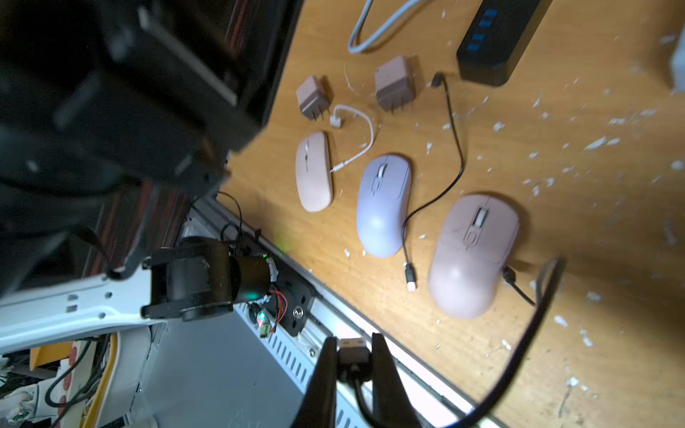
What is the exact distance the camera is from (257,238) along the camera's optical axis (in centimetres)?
41.1

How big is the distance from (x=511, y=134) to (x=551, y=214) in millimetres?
78

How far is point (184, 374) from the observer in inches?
18.64

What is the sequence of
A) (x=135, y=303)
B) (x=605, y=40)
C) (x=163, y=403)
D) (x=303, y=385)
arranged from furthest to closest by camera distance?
(x=163, y=403)
(x=303, y=385)
(x=135, y=303)
(x=605, y=40)

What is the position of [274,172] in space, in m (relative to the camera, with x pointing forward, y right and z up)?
(0.416, -0.125, 0.065)

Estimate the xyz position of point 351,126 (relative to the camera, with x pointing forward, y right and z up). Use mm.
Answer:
(336, 8, 112)

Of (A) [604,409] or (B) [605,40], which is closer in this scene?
(A) [604,409]

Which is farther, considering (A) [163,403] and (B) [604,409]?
(A) [163,403]

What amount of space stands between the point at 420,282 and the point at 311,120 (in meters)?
0.269

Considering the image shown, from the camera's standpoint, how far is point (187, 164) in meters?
0.076

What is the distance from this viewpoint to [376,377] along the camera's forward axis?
6.9 centimetres

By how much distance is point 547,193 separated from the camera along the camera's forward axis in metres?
0.209

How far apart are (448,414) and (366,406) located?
22.2cm

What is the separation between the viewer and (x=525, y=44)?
22.4 centimetres

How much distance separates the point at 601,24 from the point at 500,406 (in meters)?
0.319

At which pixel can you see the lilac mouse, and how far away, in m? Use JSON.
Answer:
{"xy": [384, 207], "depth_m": 0.258}

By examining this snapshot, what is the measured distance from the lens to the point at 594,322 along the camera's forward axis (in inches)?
7.23

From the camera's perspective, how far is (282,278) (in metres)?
0.356

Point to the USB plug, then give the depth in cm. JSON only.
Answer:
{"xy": [352, 357], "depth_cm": 8.5}

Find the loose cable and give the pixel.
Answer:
(462, 163)

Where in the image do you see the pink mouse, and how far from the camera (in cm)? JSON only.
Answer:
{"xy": [475, 255], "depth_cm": 20.2}
